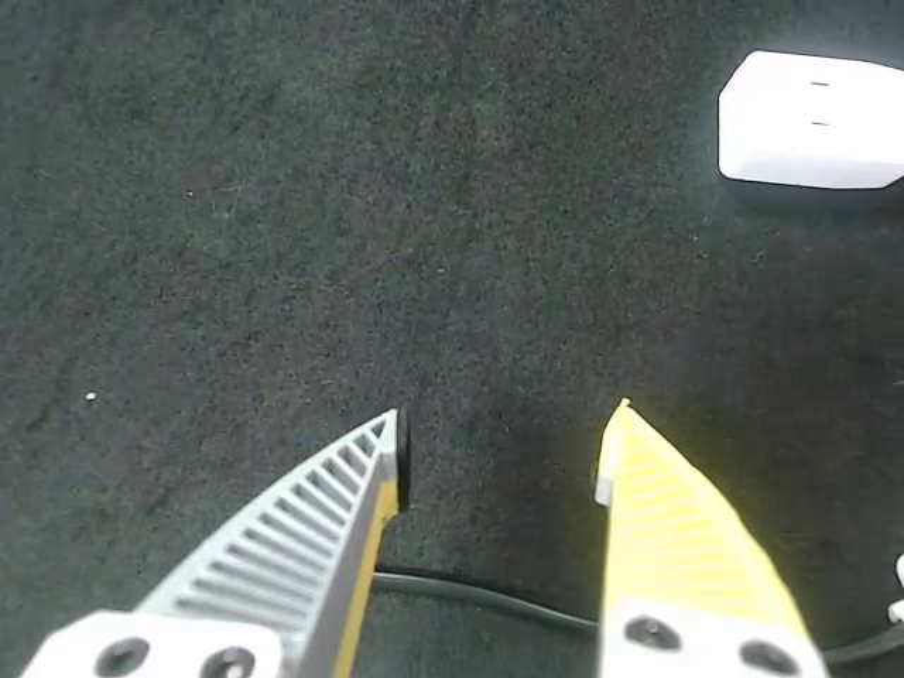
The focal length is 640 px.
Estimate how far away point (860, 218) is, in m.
0.182
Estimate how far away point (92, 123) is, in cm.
19.1
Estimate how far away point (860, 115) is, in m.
0.167
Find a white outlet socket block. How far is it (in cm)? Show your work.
Position in the image: (805, 120)
Edges: (806, 185), (819, 58)
Size in pixels = √((819 - 806)² + (185 - 58)²) = 128 px
Real size ≈ 3.3 cm
Depth = focal length × real size / size in pixels = 640 × 3.3 / 128 = 16.5 cm
